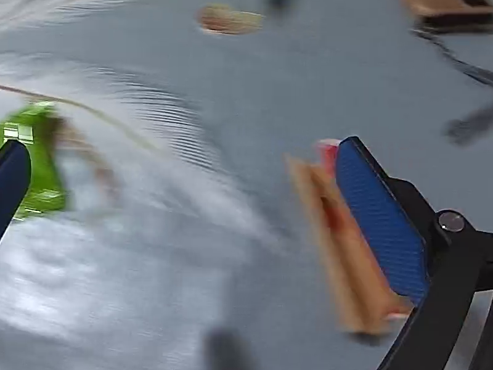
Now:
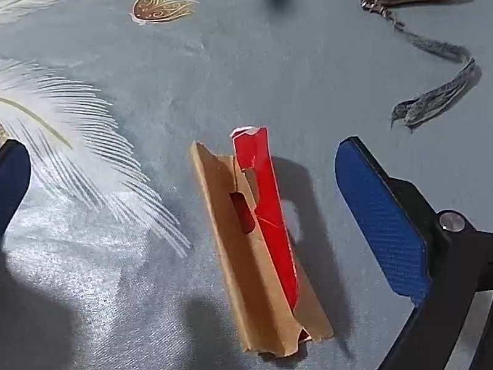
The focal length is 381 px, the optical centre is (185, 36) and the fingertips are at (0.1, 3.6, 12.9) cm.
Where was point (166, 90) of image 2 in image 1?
[245, 102]
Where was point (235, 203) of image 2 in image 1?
[325, 206]
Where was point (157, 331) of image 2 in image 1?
[263, 322]
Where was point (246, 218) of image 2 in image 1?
[337, 220]
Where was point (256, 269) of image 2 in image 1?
[351, 262]
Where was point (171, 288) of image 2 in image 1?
[273, 283]
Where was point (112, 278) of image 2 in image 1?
[213, 276]
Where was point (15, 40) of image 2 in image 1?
[77, 41]
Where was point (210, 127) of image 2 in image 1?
[293, 138]
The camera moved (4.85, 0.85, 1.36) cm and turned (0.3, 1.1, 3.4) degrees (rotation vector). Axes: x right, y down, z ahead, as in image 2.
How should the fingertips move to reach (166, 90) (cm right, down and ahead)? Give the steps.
Same point in image 1: (245, 102)
Lens distortion: small
With the camera's turn undone = (245, 102) rotated by (-0.3, -1.1, -3.4) degrees = (241, 100)
Parallax in x = 241 - 166 = 75 px
Pixels from centre = 241 - 185 = 56 px
Depth = (focal length × move right - pixels from centre × move ahead) / parallax = (381 × 4.85 - 56 × 1.36) / 75 = (1847.85 - 76.16) / 75 = 1771.69 / 75 = 23.6 cm
Right of the camera = (x - centre x) × depth / focal length = (166 - 185) × 23.6 / 381 = -1.2 cm
Down from the camera = (y - centre y) × depth / focal length = (90 - 36) × 23.6 / 381 = 3.3 cm
Offset = (right, down, depth) - fingertips = (-1.2, 3.3, 23.6) - (0.1, 3.6, 12.9) = (-1.3, -0.3, 10.7) cm
Would closing now pinch that exact spot? no
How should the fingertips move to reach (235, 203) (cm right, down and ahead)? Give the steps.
Same point in image 1: (325, 206)
Lens distortion: too large to triangulate
Depth by eye ≈ 14.7 cm
Right of the camera ≈ 2.1 cm
Down from the camera ≈ 6.9 cm
Offset = (right, down, depth) - fingertips = (2.1, 6.9, 14.7) - (0.1, 3.6, 12.9) = (2.0, 3.3, 1.8) cm
Would closing now pinch that exact spot? no
